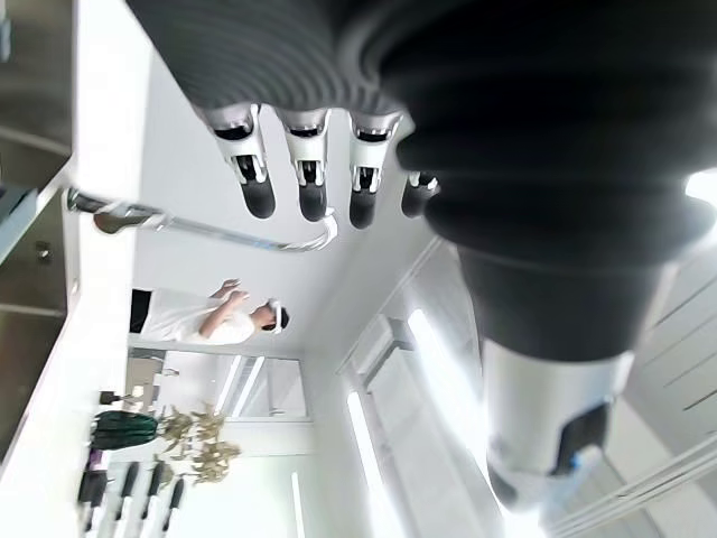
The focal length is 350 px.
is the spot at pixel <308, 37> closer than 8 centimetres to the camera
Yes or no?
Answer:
yes
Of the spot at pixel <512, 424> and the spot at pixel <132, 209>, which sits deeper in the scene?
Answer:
spot at pixel <132, 209>
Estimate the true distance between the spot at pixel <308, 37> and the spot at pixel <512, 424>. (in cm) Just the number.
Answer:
8.6
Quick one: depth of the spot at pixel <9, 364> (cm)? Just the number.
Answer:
52.9
